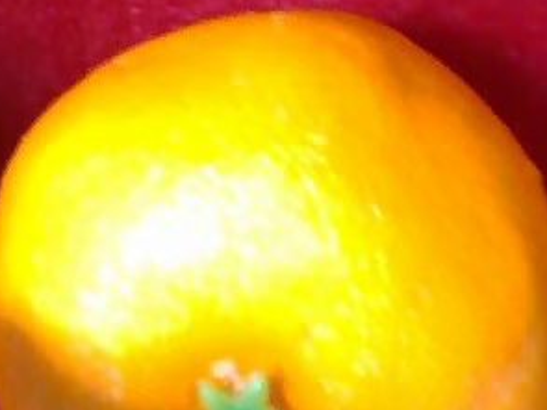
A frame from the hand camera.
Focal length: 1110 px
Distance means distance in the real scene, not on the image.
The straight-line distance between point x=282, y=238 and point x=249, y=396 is 2 centimeters.
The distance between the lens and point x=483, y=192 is 13 centimeters.
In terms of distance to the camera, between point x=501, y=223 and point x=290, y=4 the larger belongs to point x=290, y=4.
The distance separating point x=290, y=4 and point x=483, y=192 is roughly 5 centimeters.
